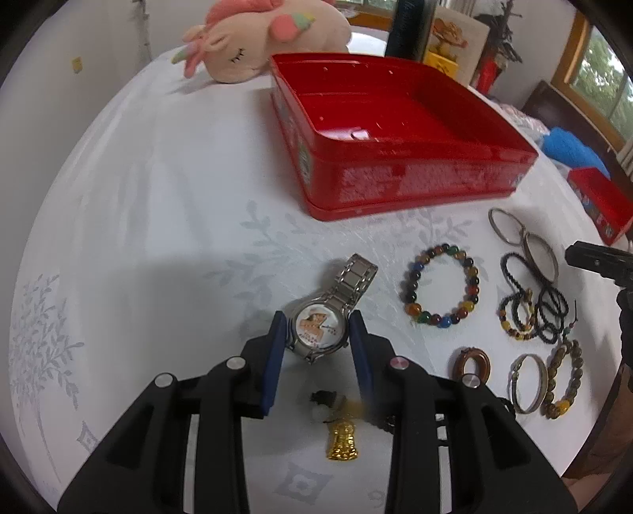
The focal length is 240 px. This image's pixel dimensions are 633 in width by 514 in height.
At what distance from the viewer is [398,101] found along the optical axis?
299 millimetres

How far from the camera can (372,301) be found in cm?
14.5

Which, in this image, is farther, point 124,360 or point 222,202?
point 222,202

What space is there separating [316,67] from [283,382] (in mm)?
344

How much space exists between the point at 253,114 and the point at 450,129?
0.27m

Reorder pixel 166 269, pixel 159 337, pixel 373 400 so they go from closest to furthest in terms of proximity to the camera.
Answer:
pixel 373 400, pixel 159 337, pixel 166 269

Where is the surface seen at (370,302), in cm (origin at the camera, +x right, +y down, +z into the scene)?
(3.2, 2.6, 14.5)

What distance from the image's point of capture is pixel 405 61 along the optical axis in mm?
249

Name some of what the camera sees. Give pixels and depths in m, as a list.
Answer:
- red tin [396,131]: 0.248 m

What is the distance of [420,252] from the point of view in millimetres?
165

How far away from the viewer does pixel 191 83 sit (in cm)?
31.6

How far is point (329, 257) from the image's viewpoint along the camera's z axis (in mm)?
158

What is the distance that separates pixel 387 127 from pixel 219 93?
251 mm

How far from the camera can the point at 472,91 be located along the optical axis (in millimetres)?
446

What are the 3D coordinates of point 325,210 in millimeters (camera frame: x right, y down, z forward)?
(6, -34, 163)

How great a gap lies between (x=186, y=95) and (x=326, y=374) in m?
0.43

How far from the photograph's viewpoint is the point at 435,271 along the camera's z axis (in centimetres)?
15.9

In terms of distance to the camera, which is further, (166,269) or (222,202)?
(222,202)
